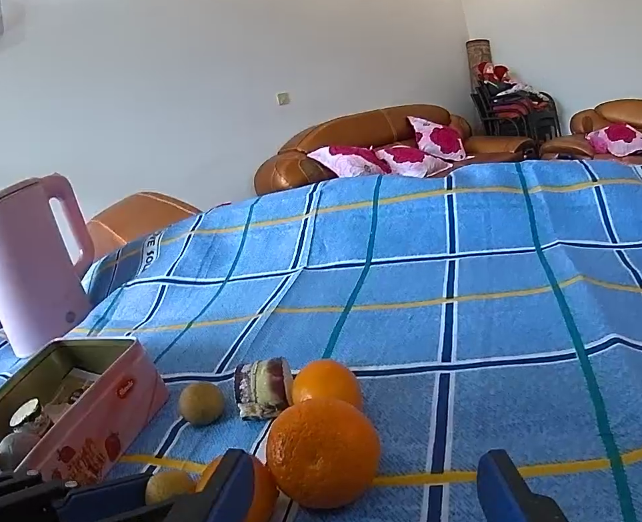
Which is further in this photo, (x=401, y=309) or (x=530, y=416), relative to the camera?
(x=401, y=309)

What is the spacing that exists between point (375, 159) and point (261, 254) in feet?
7.06

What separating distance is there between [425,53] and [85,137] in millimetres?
3039

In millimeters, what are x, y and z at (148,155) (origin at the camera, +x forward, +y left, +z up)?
(2277, 1038, 676)

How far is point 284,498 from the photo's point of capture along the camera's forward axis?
161 millimetres

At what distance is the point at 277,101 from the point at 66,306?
8.437 ft

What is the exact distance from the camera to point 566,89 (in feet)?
10.85

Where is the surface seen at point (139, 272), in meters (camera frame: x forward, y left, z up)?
(0.523, 0.248, -0.006)

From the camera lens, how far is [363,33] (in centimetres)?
309.8

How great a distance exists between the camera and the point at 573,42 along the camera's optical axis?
10.046ft

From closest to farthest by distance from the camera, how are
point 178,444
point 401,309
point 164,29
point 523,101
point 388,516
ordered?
1. point 388,516
2. point 178,444
3. point 401,309
4. point 164,29
5. point 523,101

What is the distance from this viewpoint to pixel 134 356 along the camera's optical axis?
247 mm

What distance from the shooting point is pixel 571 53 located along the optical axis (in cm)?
311.7

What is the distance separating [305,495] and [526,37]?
460.5 cm

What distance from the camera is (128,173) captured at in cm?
221.5

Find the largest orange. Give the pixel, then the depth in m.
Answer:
(323, 452), 0.142 m

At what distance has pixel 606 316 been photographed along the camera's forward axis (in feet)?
0.68

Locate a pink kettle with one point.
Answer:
[25,262]

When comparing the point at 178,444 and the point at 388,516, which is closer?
the point at 388,516
